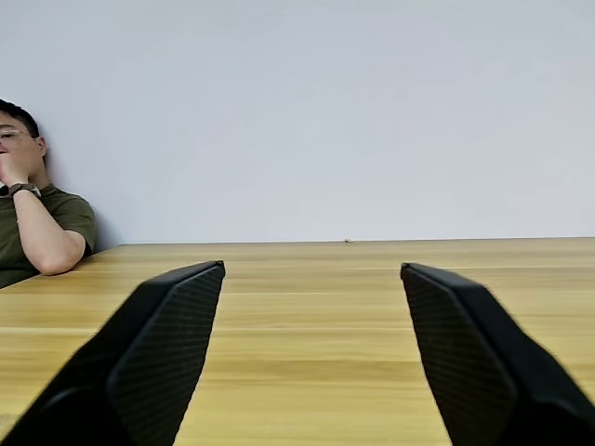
camera to the point at (x=26, y=229) distance pls
A rough figure will do. Spell it out.

fifty-nine centimetres

From the camera's point of view, how much farther is the point at (x=302, y=178) than the point at (x=436, y=367)? A rough figure will do. Spell it out.

sixty-six centimetres

i need the depth for the point at (x=55, y=210)
A rough figure will do. Spell it out.

seventy-three centimetres

Say the depth of the point at (x=104, y=213). A rough figure will do. Spell it out.

eighty centimetres

